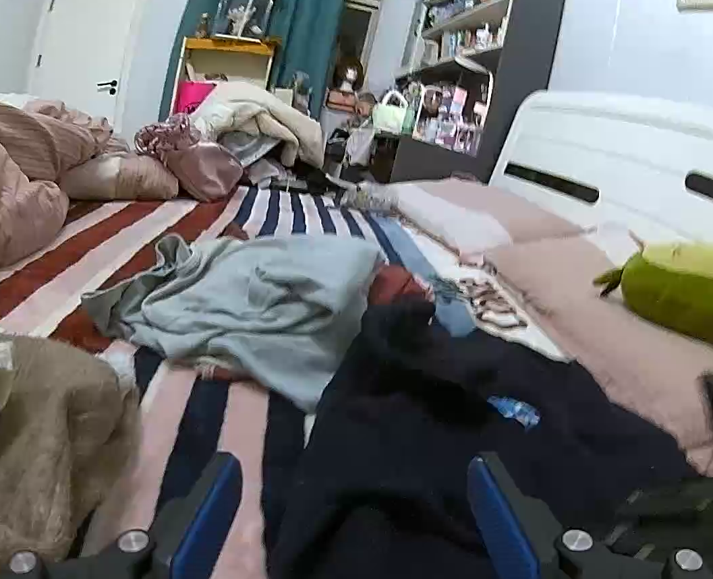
1. Estimate how far from the lens point 489,238 is. (Unit: inches) Answer in JSON.
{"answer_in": 39.1}
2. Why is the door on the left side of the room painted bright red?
The door on the left isn't red; it is white with a dark handle.
3. In this image, is point 120,68 over 170 inches away from the camera? Answer in JSON.
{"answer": false}
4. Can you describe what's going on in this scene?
A gripper is reaching over a bed in a lived-in bedroom, with rumpled clothes and bedding spread across the covers. Pillows and a plush toy rest on one side, and shelves and a desk full of small items stand in the background.
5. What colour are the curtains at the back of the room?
Teal
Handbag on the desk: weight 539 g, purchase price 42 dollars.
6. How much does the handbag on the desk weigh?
539 g
7. Camera-wise, the striped bed at pixel 222,434 or point 363,15, which is closer? Answer in JSON.
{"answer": "striped bed at pixel 222,434"}
